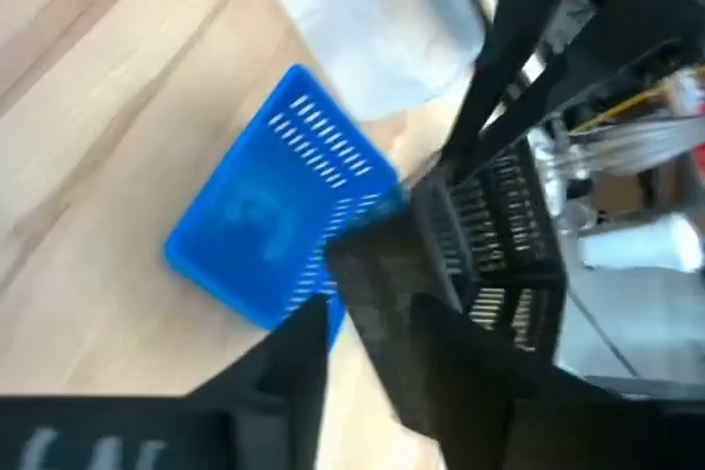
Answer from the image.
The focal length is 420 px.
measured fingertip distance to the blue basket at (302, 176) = 22.7 centimeters.
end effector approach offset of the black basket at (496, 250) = 11.6 centimeters.
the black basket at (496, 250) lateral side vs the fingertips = Right.
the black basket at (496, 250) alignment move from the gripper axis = Right 8.0 centimeters, down 3.1 centimeters.
